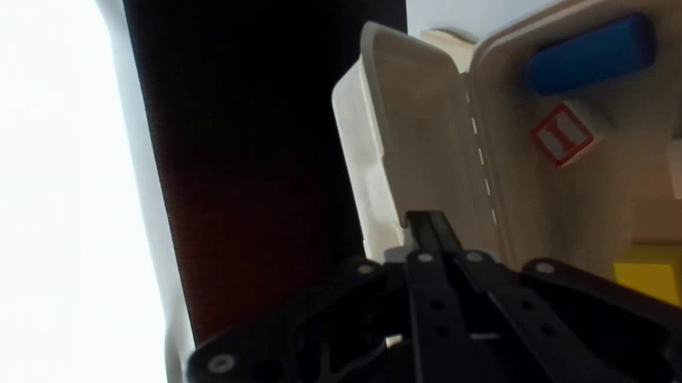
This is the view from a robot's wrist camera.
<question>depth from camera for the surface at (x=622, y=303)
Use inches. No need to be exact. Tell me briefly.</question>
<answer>The depth is 4 inches.</answer>
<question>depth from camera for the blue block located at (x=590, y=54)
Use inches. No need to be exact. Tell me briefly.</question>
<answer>The depth is 10 inches.</answer>
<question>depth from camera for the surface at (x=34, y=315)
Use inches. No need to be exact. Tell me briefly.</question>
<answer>The depth is 30 inches.</answer>
